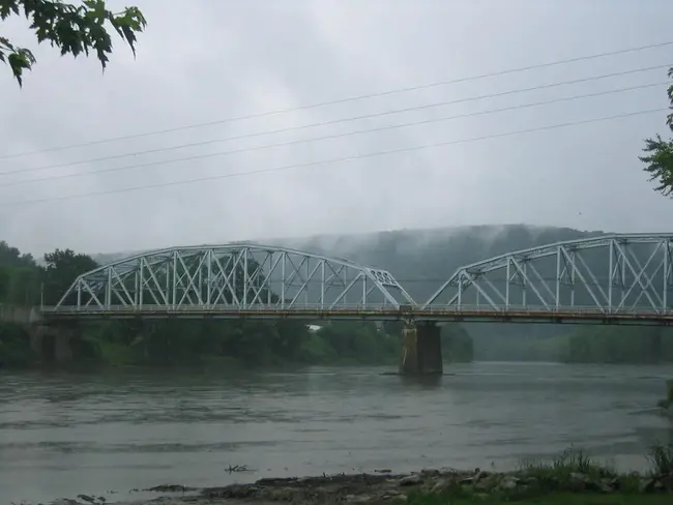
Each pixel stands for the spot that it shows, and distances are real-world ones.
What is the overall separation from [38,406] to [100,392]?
13536 millimetres

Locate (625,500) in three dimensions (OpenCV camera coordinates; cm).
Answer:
(460, 394, 1450)

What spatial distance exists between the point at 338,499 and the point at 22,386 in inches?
2254

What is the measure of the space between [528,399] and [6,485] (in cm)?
4528

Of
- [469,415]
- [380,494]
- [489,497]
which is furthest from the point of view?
[469,415]

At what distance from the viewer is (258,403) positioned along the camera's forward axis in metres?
54.7

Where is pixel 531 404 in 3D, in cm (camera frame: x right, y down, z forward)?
(1223, 950, 5719)

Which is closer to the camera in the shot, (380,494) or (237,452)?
(380,494)

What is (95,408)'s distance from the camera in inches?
1905

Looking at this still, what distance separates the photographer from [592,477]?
17.0 m

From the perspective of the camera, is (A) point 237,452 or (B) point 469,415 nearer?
(A) point 237,452

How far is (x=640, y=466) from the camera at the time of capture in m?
24.9

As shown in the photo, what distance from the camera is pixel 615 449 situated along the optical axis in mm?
30906

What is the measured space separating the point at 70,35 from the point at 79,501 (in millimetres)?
13490

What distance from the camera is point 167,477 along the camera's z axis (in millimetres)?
23203

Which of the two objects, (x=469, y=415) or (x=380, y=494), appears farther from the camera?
(x=469, y=415)

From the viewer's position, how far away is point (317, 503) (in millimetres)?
17109

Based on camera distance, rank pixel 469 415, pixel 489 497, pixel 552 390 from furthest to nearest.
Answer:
pixel 552 390 → pixel 469 415 → pixel 489 497

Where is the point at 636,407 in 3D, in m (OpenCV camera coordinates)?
(17.69, 9.14, 53.88)

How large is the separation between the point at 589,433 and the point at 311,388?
38151mm

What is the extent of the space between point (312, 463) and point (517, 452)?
738 cm

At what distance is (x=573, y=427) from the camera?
4019 cm

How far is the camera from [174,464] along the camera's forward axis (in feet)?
85.4
